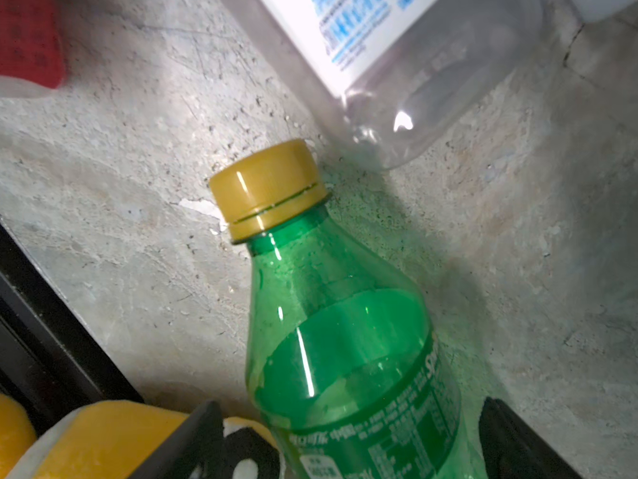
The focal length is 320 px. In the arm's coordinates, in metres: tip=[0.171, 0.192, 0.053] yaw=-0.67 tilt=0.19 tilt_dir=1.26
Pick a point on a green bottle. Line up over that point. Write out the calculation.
Green bottle: at (339, 340)
Where the gripper would land: (345, 418)
Error right in the image ≈ -0.001 m
Error up in the image ≈ 0.027 m
Image right, in the arm's axes = (cos(yaw), sin(yaw)) = (cos(-0.67), sin(-0.67)) = (0.784, -0.621)
Image up, in the arm's axes = (-sin(yaw), cos(yaw)) = (0.621, 0.784)
Move = error right · image right + error up · image up = -0.001 · (0.784, -0.621) + 0.027 · (0.621, 0.784) = (0.016, 0.022) m
New position = tip + move = (0.171, 0.192) + (0.016, 0.022) = (0.187, 0.214) m
Distance to move = √(0.016² + 0.022²) = 0.027 m
Lined up to begin with (within 0.02 m)? 0.027 ≥ 0.02, so no
